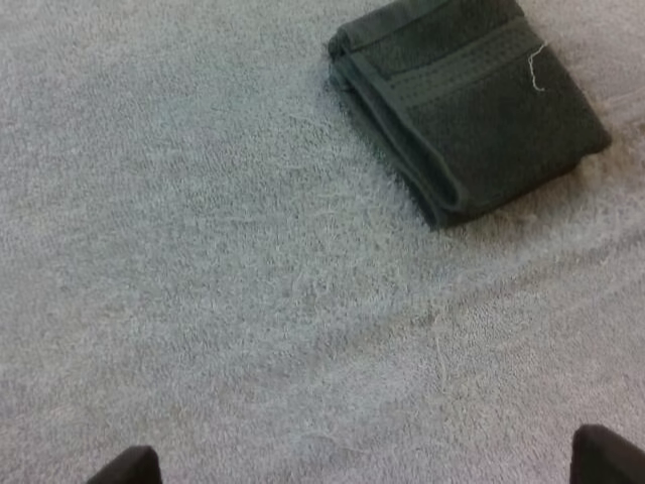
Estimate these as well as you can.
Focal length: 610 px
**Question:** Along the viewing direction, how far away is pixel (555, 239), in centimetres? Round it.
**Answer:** 39 centimetres

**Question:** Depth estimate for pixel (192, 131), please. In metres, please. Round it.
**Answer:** 0.36 metres

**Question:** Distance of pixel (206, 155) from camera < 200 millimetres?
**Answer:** Nope

